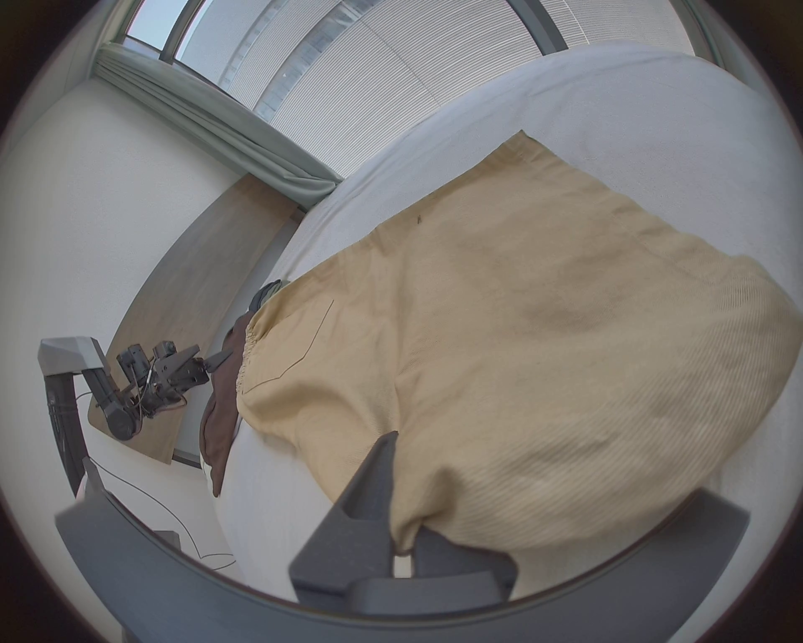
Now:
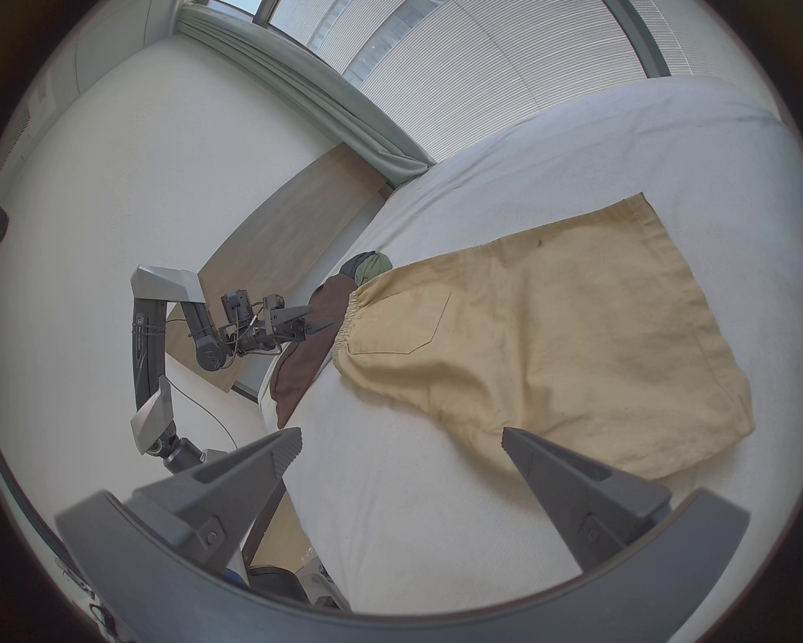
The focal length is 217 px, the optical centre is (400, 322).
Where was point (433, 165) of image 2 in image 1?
[340, 181]
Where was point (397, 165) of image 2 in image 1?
[304, 187]
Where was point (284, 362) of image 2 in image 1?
[206, 422]
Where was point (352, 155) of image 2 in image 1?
[259, 185]
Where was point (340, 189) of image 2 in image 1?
[249, 222]
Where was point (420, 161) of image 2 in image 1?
[327, 180]
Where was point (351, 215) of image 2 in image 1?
[264, 246]
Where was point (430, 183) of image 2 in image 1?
[336, 198]
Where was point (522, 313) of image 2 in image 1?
[404, 302]
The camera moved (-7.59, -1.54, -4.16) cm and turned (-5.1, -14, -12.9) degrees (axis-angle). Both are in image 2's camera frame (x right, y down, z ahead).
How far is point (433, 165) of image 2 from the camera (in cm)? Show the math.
Same point in image 1: (340, 181)
Lens distortion: too large to triangulate
Estimated depth ≈ 108.7 cm
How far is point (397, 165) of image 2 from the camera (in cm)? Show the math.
Same point in image 1: (304, 187)
Lens distortion: too large to triangulate
Estimated depth ≈ 109.2 cm
